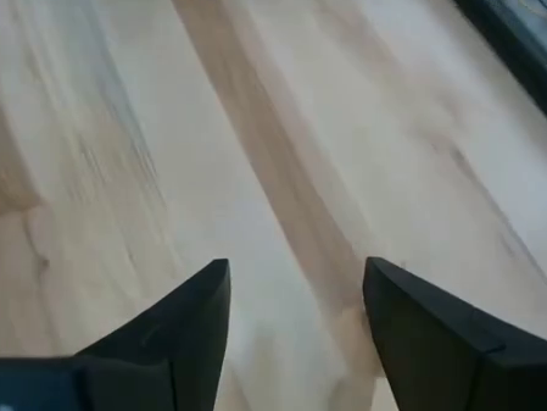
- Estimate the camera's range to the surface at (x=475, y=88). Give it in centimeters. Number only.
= 27.7
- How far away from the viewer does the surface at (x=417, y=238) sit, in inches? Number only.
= 8.0
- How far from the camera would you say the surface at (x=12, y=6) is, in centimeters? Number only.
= 19.1
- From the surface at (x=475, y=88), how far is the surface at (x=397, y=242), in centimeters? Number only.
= 14.8
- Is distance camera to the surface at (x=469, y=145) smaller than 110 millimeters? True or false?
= False
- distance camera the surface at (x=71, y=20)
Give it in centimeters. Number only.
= 19.8
